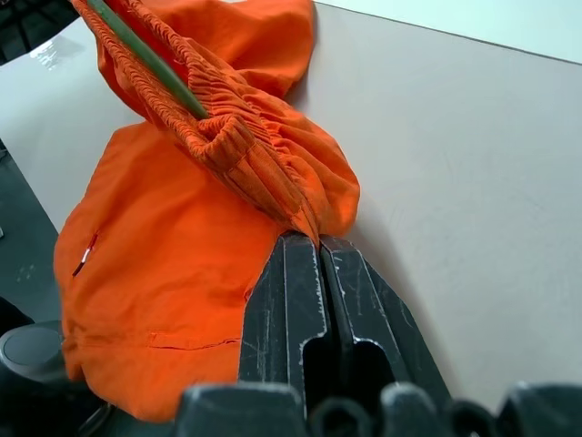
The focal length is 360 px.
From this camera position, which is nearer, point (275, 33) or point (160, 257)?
point (160, 257)

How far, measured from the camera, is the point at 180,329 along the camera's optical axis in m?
0.172

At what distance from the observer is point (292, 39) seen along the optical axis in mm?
317

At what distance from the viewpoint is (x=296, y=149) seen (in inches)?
5.01

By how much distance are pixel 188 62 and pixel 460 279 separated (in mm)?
166

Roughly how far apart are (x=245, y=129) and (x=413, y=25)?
0.338 metres

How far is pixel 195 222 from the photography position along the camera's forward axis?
22.3 cm

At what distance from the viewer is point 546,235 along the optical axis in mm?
192

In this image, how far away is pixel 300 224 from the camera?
87 mm

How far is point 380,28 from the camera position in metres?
0.364

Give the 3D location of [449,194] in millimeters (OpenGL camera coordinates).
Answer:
(101, 12, -222)

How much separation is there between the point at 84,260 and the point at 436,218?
0.219m

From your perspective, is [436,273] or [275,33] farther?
[275,33]

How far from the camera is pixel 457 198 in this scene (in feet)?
0.717

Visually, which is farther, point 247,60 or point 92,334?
point 247,60

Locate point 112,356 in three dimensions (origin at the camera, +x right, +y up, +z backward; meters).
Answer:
(-0.088, -0.072, -0.180)

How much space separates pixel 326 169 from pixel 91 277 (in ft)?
0.531

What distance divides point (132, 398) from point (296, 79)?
259 millimetres

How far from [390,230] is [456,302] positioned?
5.5cm

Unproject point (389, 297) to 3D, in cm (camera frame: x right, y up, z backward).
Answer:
(1.9, -1.5, -6.6)

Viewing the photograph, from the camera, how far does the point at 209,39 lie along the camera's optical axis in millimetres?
281
